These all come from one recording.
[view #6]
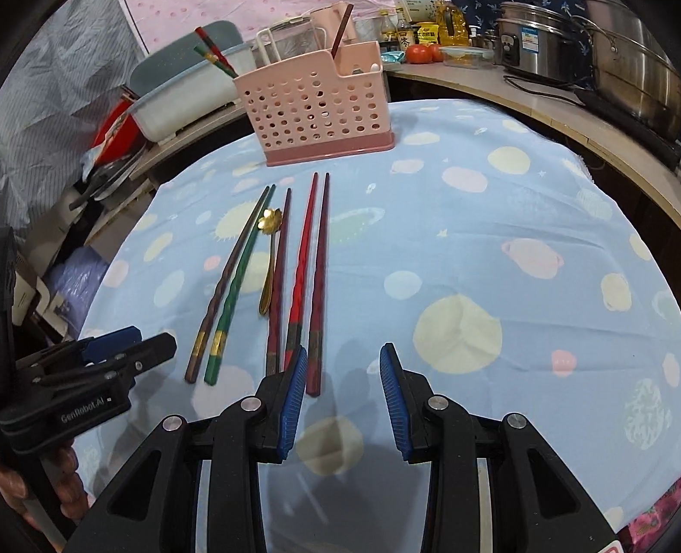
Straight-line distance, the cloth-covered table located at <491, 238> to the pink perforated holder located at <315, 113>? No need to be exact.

0.25 m

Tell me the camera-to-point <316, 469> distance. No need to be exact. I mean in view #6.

0.11 m

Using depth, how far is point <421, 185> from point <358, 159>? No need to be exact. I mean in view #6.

0.10 m

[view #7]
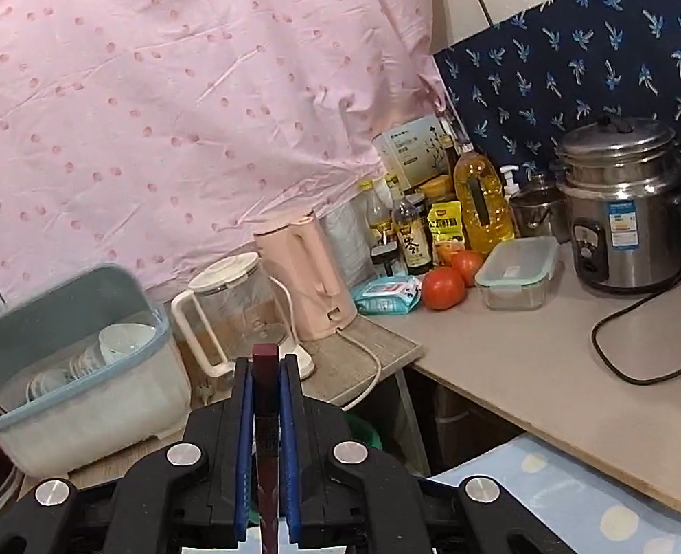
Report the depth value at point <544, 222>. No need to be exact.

0.88 m

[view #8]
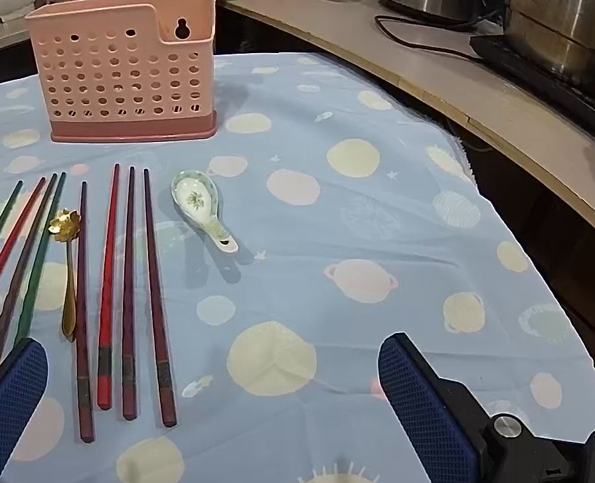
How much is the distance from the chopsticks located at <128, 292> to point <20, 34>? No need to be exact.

0.59 m

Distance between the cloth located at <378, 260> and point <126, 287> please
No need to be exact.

0.18 m

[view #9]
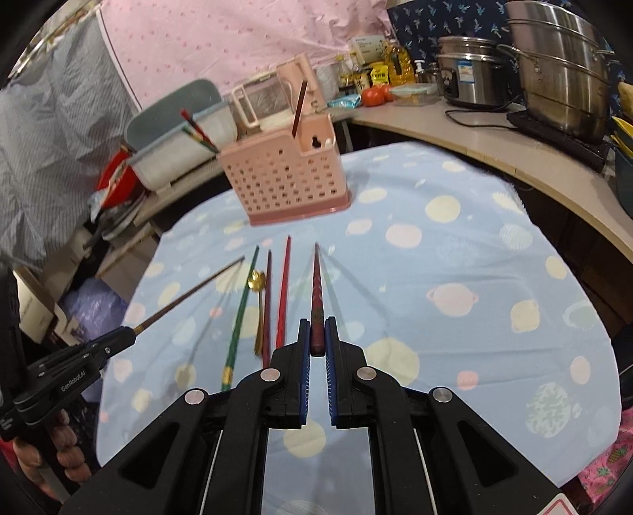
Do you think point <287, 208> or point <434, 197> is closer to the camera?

Point <434, 197>

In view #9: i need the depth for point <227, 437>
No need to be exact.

0.05 m

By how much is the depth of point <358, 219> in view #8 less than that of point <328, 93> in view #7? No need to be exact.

0.67 m

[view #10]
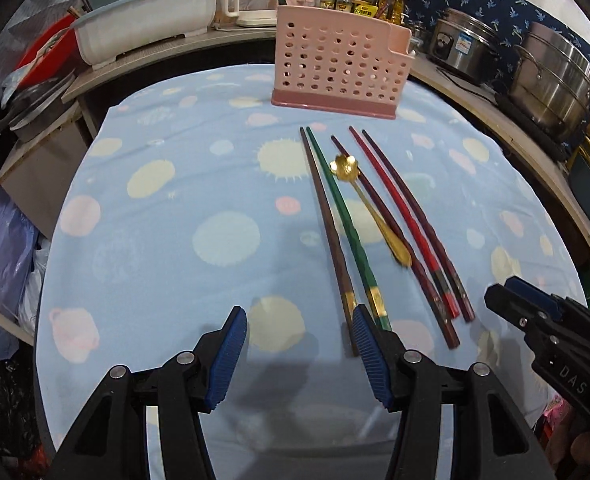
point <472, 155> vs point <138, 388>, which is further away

Point <472, 155>

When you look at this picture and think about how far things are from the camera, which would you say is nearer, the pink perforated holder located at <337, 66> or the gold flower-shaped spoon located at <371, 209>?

The gold flower-shaped spoon

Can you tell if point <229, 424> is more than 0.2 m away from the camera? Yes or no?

No

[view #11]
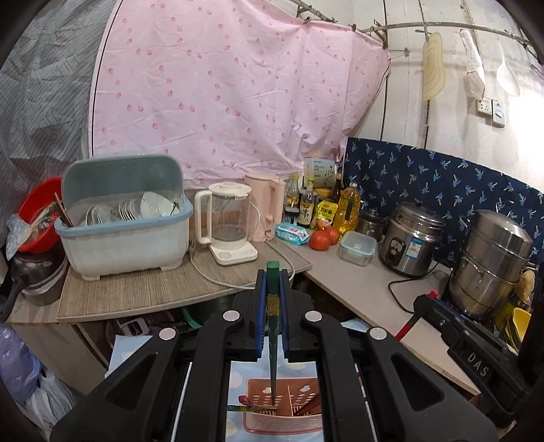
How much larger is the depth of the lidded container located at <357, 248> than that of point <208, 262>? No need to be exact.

0.14 m

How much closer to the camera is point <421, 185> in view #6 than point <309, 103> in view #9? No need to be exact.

0.55 m

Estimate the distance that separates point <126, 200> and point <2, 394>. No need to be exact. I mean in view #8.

0.27 m

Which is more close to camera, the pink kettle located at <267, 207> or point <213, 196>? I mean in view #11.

Point <213, 196>

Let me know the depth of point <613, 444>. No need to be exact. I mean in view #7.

0.39 m

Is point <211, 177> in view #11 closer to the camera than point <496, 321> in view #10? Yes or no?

No

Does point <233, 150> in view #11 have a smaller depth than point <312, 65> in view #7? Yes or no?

Yes

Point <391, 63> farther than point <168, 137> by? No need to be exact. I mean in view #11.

0.23 m

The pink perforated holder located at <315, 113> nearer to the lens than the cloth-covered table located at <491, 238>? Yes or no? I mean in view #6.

No

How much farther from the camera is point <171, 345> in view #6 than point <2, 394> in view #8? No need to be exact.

0.08 m

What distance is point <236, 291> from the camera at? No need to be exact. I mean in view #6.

0.20 m

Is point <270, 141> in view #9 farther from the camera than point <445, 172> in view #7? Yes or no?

No

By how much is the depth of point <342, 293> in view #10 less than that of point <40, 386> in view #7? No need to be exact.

0.50 m

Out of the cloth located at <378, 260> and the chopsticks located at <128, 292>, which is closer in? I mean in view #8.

The chopsticks

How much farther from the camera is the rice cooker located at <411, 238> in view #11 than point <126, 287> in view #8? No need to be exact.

0.39 m

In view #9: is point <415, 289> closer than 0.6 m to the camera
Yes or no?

Yes

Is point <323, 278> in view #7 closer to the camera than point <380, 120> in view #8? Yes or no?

No

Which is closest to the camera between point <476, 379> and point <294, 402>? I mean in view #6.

Point <294, 402>

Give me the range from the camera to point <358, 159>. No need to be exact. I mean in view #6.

0.31 m

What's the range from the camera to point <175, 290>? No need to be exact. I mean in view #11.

0.48 m

